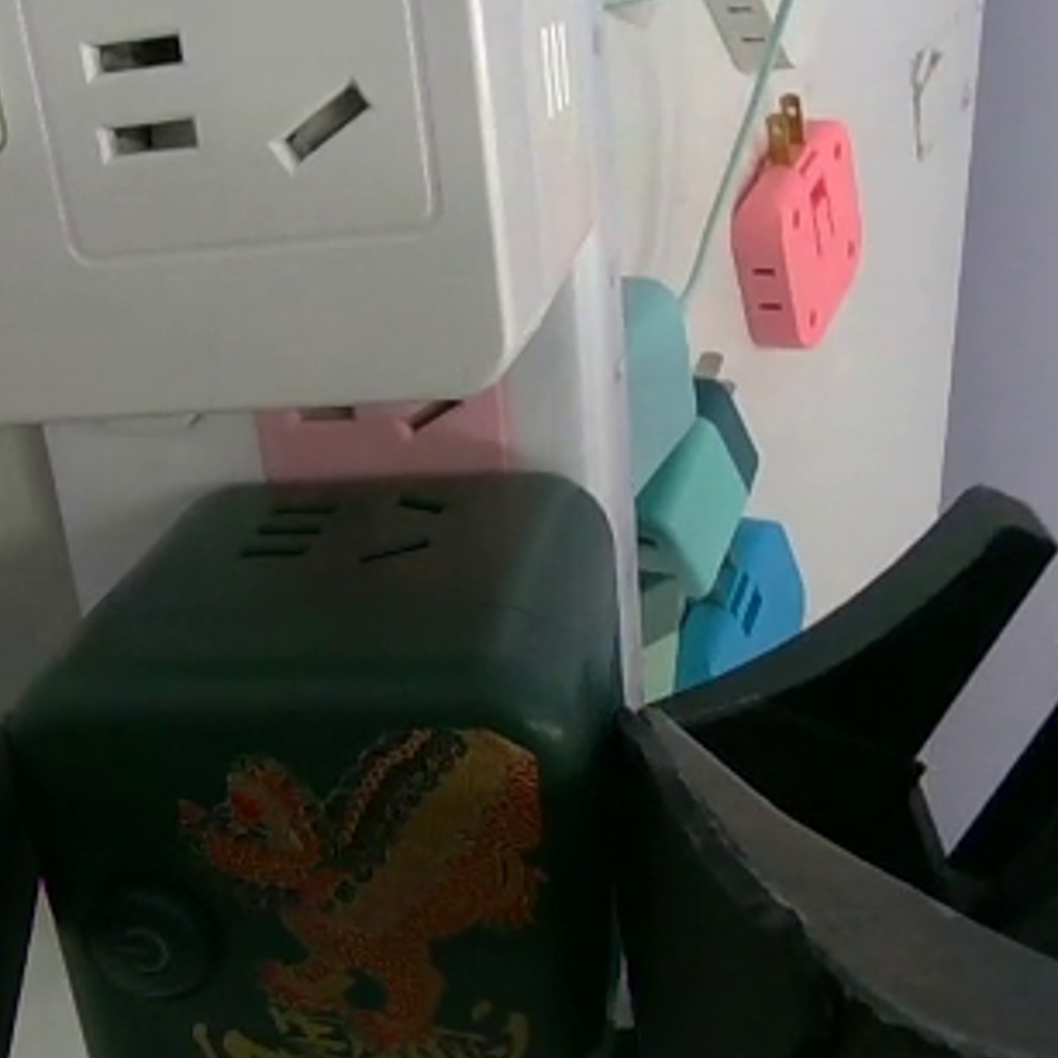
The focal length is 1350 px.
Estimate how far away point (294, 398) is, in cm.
12.2
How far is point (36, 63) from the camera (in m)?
0.114
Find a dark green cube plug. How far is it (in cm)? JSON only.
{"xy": [311, 753], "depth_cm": 11.9}
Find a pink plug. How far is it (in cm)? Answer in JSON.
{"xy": [794, 222], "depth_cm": 39.7}
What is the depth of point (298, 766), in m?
0.120
